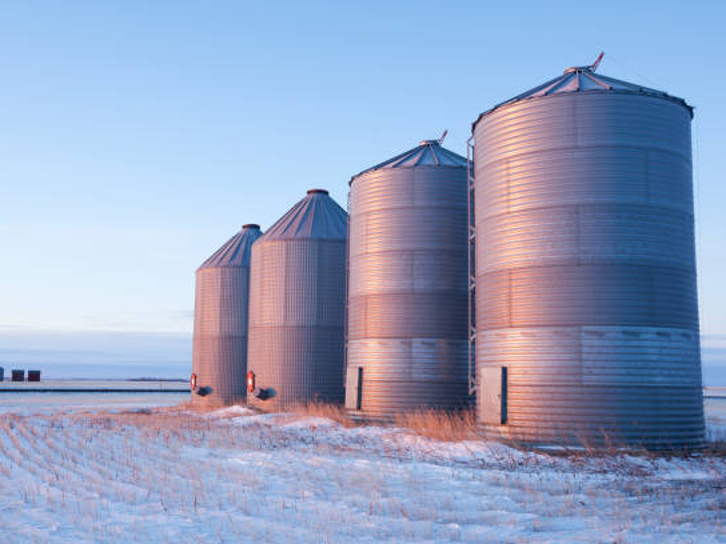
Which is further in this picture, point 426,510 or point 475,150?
point 475,150

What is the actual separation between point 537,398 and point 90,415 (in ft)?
68.9

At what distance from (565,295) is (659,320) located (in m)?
2.39

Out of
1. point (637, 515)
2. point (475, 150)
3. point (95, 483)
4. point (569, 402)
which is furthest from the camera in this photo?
point (475, 150)

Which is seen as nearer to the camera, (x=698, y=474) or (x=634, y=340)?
(x=698, y=474)

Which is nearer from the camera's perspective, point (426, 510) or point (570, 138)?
point (426, 510)

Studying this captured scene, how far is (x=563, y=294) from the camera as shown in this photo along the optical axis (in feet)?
59.7

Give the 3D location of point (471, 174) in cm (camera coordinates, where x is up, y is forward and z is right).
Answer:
(324, 2373, 359)

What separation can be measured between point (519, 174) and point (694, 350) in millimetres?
6432

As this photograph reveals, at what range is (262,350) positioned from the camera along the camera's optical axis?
31.7 m

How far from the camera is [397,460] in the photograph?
52.9 ft

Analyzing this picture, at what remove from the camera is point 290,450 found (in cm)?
1794

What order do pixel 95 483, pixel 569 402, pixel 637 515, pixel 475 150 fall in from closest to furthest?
pixel 637 515 < pixel 95 483 < pixel 569 402 < pixel 475 150

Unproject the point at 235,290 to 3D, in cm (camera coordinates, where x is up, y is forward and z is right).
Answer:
(-94, 3753, -669)

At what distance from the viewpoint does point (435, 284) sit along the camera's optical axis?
80.9 ft

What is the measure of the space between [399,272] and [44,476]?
14.3 meters

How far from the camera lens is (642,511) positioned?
34.3 ft

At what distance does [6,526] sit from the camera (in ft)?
31.4

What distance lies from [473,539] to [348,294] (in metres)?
18.3

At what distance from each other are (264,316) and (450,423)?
42.6ft

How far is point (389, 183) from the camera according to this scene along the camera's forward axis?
25892 millimetres

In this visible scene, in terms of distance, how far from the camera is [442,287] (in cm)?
2467

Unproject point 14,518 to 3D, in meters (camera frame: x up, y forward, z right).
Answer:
(-3.46, 10.02, -4.91)
